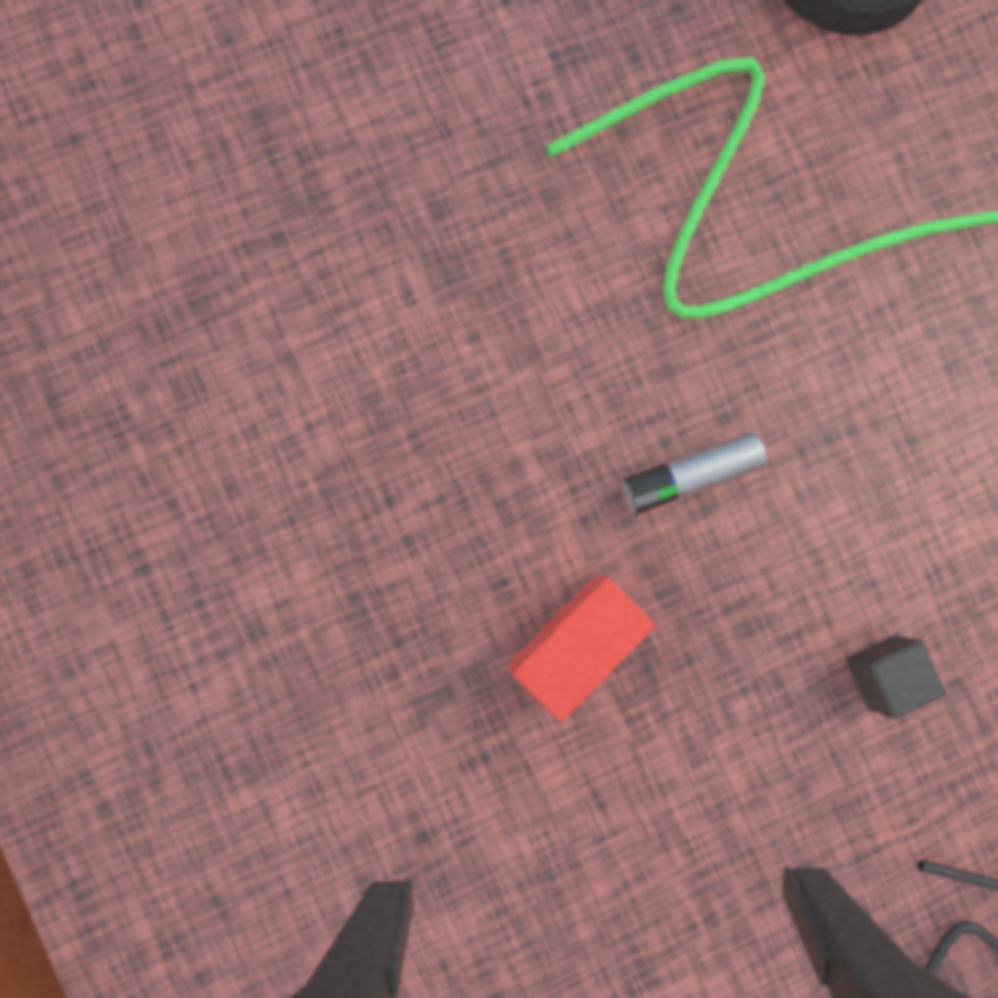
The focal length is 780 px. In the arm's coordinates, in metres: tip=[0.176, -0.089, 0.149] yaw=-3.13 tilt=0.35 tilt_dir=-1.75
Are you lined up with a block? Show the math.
Block: at (580, 646)
Going straight down, the gripper lands at: (529, 696)
Offset right in the picture ~ 0.020 m
Offset up in the picture ~ 0.026 m
Picture right, in the arm's axes = (cos(yaw), sin(yaw)) = (cos(-3.13), sin(-3.13)) = (-1.000, -0.012)
Picture up, in the arm's axes = (-sin(yaw), cos(yaw)) = (0.012, -1.000)
Move = offset right * picture right + offset up * picture up = 0.020 * (-1.000, -0.012) + 0.026 * (0.012, -1.000) = (-0.020, -0.026) m
Goal = tip + move = (0.176, -0.089) + (-0.020, -0.026) = (0.156, -0.115) m
Length of the move = sqrt((-0.020)**2 + (-0.026)**2) = 0.033 m
Lined up (within 0.02 m)? 0.033 >= 0.02, so no
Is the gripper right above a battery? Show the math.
Battery: at (693, 473)
Going straight down, the gripper lands at: (529, 696)
Offset right in the picture ~ 0.076 m
Offset up in the picture ~ 0.099 m
Picture right, in the arm's axes = (cos(yaw), sin(yaw)) = (cos(-3.13), sin(-3.13)) = (-1.000, -0.012)
Picture up, in the arm's axes = (-sin(yaw), cos(yaw)) = (0.012, -1.000)
Move = offset right * picture right + offset up * picture up = 0.076 * (-1.000, -0.012) + 0.099 * (0.012, -1.000) = (-0.075, -0.100) m
Goal = tip + move = (0.176, -0.089) + (-0.075, -0.100) = (0.101, -0.189) m
Length of the move = sqrt((-0.075)**2 + (-0.100)**2) = 0.125 m
Lined up (within 0.02 m)? 0.125 >= 0.02, so no
